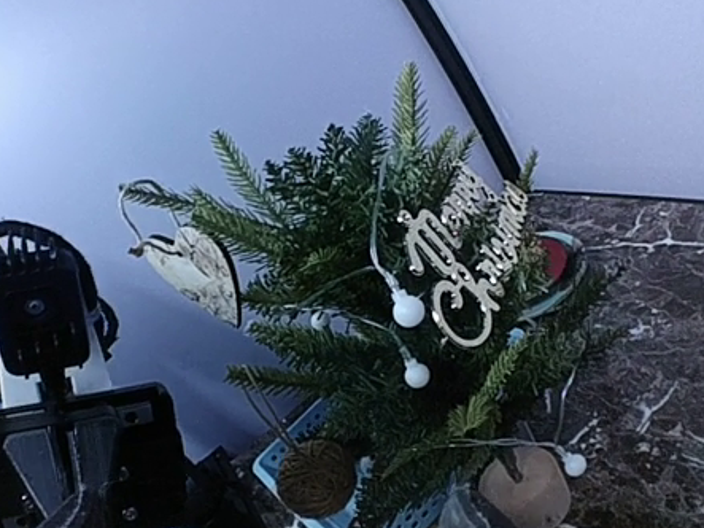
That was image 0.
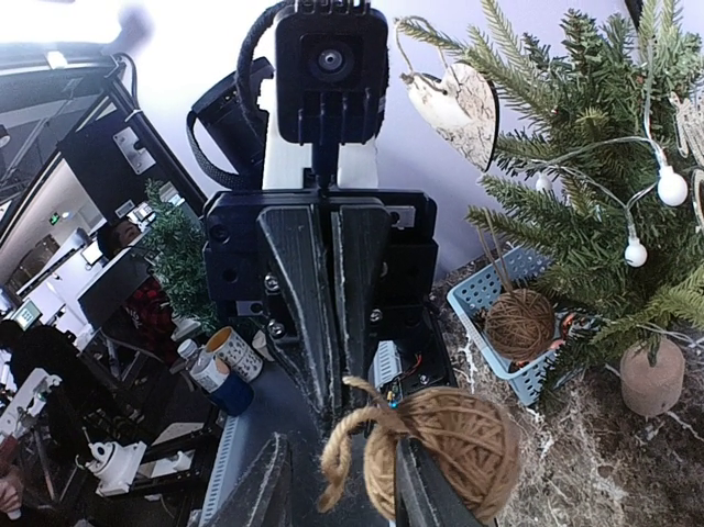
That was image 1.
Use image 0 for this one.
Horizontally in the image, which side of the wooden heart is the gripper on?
right

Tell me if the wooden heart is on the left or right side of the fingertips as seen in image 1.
right

